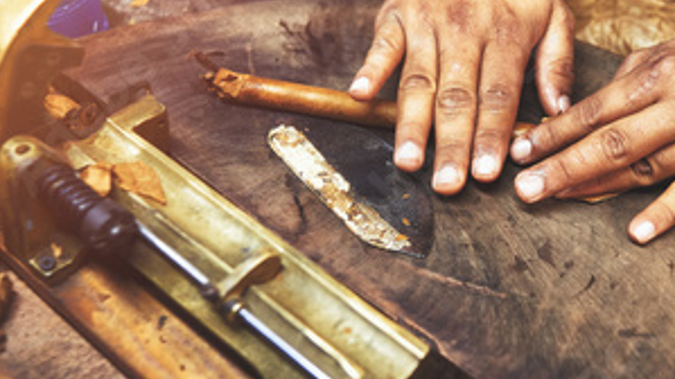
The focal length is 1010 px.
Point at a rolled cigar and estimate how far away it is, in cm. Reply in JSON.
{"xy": [310, 100], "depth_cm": 54.2}
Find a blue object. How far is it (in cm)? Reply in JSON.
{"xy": [68, 10], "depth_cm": 58.7}
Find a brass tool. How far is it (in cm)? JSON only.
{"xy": [190, 256], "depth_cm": 45.2}
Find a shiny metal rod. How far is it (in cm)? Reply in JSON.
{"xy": [267, 332], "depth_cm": 42.5}
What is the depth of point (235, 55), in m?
0.581
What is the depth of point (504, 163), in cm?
53.8
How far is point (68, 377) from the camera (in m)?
0.449
